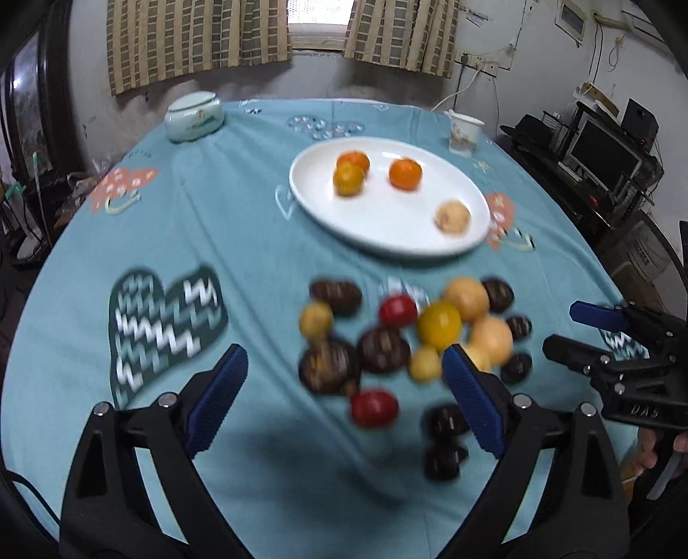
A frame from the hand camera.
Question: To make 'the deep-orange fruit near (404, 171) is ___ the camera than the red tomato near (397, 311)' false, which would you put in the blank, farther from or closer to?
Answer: closer to

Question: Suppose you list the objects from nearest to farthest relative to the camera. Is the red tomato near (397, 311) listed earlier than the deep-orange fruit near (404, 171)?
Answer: yes

